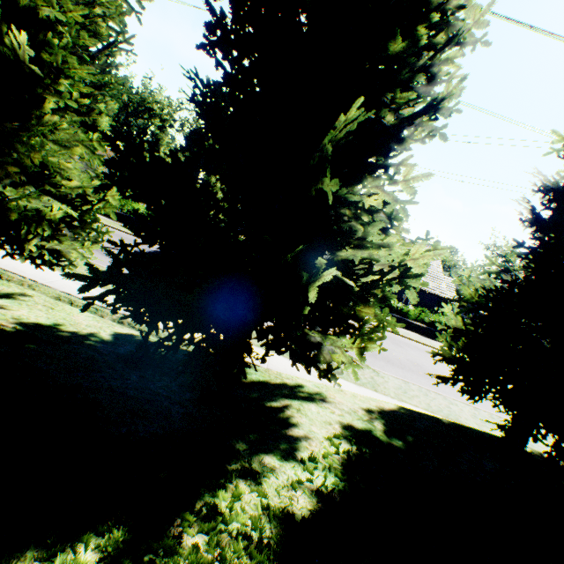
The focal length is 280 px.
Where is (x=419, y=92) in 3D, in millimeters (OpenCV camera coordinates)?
(2206, -3043, 4539)

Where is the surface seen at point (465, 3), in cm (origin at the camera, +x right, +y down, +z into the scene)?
(255, -388, 392)

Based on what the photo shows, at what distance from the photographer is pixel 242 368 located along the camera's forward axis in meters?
4.05

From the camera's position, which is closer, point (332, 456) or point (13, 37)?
point (332, 456)

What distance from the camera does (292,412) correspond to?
4.27m

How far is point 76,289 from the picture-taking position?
7676 mm

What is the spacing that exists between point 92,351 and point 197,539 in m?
3.75

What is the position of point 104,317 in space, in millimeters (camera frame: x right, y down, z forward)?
(-4349, 874, 6906)

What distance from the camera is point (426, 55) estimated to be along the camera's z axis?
4.62m

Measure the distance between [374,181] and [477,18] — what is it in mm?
2394

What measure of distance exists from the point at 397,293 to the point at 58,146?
24646 millimetres

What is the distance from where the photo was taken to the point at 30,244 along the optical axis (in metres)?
4.84

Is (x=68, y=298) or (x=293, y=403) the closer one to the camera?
(x=293, y=403)

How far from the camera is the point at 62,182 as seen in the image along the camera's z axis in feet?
18.1

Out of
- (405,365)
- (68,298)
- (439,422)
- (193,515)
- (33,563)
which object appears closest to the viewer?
(33,563)

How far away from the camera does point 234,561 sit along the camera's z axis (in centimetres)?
200

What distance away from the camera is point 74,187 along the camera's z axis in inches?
215

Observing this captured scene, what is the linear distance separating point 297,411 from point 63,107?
21.1 feet

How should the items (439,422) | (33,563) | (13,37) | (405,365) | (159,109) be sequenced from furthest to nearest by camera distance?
1. (159,109)
2. (405,365)
3. (439,422)
4. (13,37)
5. (33,563)

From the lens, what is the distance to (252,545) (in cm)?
216

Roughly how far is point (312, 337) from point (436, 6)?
469cm

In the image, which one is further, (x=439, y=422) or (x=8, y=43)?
(x=439, y=422)

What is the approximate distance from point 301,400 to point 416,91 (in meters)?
5.36
